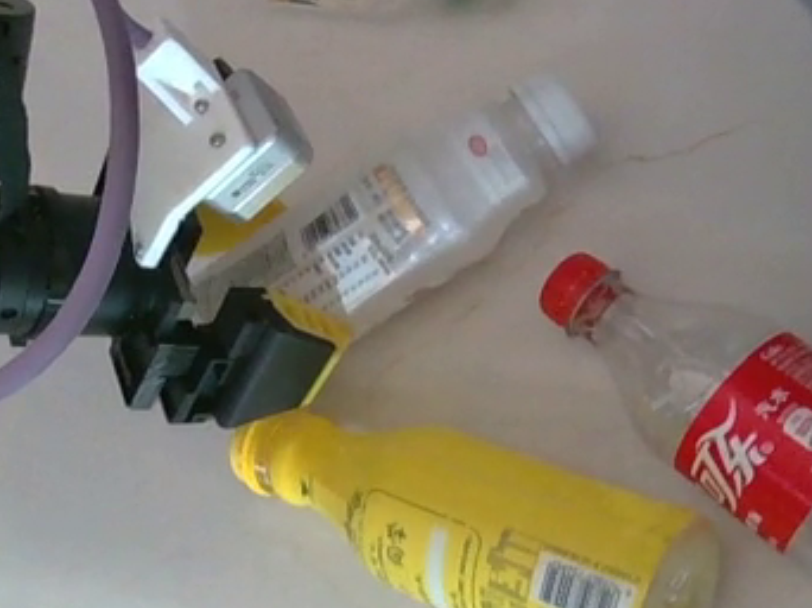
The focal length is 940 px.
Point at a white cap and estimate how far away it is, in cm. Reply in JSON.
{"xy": [547, 98], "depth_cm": 40.1}
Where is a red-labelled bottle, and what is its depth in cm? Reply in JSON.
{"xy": [794, 445], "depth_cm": 29.0}
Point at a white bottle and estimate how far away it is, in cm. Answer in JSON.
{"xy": [430, 207], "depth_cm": 37.7}
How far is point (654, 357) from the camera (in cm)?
35.2
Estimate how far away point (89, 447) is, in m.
0.524
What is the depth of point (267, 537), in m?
0.450
